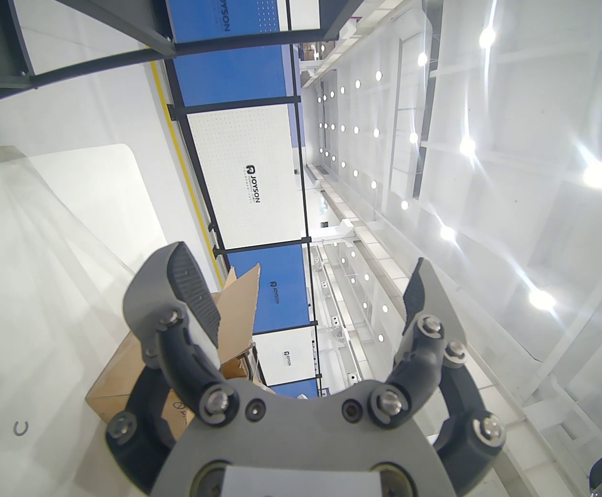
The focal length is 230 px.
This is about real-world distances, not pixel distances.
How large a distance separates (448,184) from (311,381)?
5.071 meters

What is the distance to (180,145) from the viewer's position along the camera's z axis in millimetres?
2157

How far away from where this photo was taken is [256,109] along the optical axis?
2.159 meters

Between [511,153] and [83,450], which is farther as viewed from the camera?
[511,153]

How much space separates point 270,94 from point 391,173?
216.34 inches

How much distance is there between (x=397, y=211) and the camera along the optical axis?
22.525 feet

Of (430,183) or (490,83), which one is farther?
(430,183)

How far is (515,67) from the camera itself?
307.2cm

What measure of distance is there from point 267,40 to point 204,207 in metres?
2.317

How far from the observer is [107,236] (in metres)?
0.417

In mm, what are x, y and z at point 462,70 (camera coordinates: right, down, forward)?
(2961, -3287, 3923)

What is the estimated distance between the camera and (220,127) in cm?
219.4

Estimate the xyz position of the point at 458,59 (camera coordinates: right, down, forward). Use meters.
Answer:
(2.889, -3.480, 3.888)

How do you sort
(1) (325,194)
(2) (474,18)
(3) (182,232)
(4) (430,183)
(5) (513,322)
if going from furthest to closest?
(1) (325,194) → (4) (430,183) → (5) (513,322) → (2) (474,18) → (3) (182,232)

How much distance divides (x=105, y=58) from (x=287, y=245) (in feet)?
8.161

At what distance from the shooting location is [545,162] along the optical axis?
3.094 m

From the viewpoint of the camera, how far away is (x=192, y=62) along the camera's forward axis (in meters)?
1.912

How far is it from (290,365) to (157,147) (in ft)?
12.600

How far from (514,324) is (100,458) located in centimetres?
597.0

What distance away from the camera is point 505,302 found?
13.964ft

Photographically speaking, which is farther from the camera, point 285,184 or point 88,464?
point 285,184

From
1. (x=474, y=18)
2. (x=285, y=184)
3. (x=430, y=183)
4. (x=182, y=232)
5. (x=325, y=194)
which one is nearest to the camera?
(x=182, y=232)

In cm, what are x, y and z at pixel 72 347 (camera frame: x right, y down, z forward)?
(-33.6, 14.5, 31.8)
